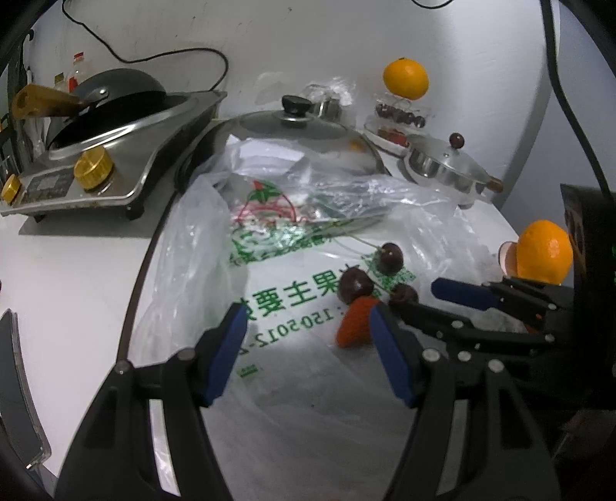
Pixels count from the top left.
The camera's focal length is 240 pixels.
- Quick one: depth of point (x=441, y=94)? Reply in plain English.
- Point (x=441, y=94) has a depth from the camera of 462 millimeters.
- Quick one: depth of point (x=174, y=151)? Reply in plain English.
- Point (x=174, y=151) has a depth from the camera of 254 millimeters.
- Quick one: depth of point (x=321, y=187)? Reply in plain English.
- Point (x=321, y=187) has a depth from the camera of 200 millimeters.
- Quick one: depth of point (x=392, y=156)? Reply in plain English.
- Point (x=392, y=156) has a depth from the camera of 436 millimeters.
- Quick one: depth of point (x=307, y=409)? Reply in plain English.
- Point (x=307, y=409) has a depth from the camera of 121 millimeters.
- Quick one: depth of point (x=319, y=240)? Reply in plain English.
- Point (x=319, y=240) has a depth from the camera of 229 millimeters.
